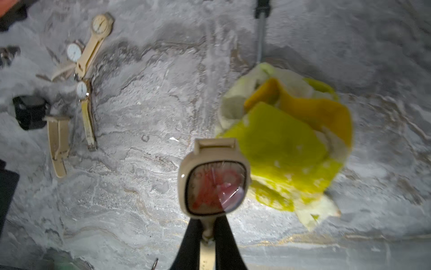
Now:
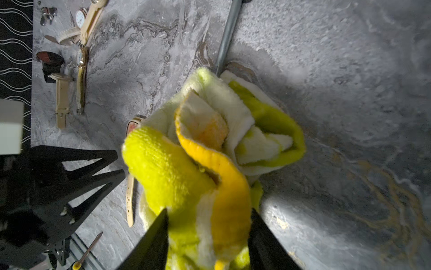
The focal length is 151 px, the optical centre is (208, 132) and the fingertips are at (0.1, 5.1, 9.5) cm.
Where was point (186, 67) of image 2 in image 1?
[224, 71]
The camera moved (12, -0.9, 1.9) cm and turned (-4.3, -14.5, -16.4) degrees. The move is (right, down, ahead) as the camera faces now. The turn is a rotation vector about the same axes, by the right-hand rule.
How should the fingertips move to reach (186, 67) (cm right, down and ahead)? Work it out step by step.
Same point in image 1: (224, 71)
Lens distortion: small
Without the rotation = (224, 71) rotated by (4.3, 14.5, 16.4) degrees = (286, 66)
Disparity in x = 286 - 186 = 100 px
Pixels from centre = 286 - 208 = 78 px
Depth = (focal length · move right - pixels from centre · move ahead) / disparity = (151 · 12 - 78 · 1.9) / 100 = (1812 - 148.2) / 100 = 1663.8 / 100 = 16.6 cm
Right of the camera ≈ -2.4 cm
Down from the camera ≈ -6.6 cm
Offset = (right, down, depth) - fingertips = (-2.4, -6.6, 16.6) - (0.1, 5.1, 9.5) = (-2.5, -11.7, 7.1) cm
Would the fingertips close on that exact spot? no
